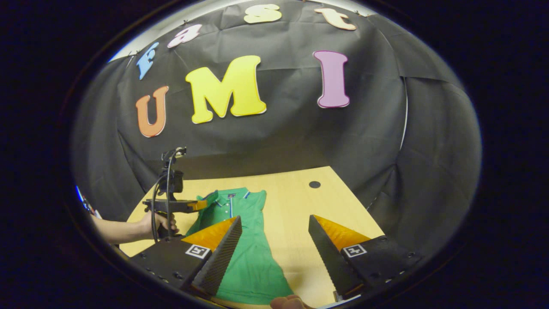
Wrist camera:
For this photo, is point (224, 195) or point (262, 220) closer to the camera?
point (262, 220)
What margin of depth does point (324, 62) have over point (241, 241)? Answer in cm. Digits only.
6
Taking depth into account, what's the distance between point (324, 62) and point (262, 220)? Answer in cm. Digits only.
75
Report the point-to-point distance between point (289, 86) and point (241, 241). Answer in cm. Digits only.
66
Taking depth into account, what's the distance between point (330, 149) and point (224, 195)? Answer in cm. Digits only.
57
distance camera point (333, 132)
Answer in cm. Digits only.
59
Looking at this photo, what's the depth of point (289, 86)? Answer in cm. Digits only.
48
